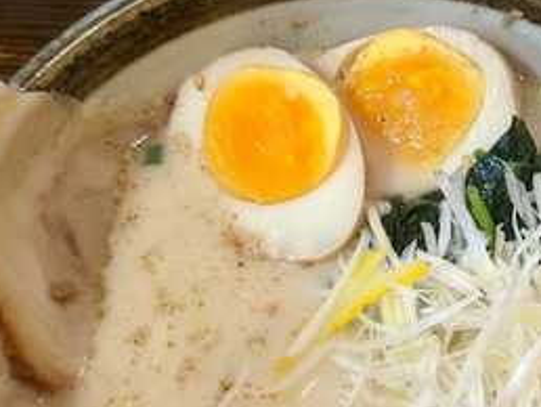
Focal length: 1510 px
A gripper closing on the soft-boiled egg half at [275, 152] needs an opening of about 1.4in.
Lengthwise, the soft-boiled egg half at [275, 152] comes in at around 2.1in.
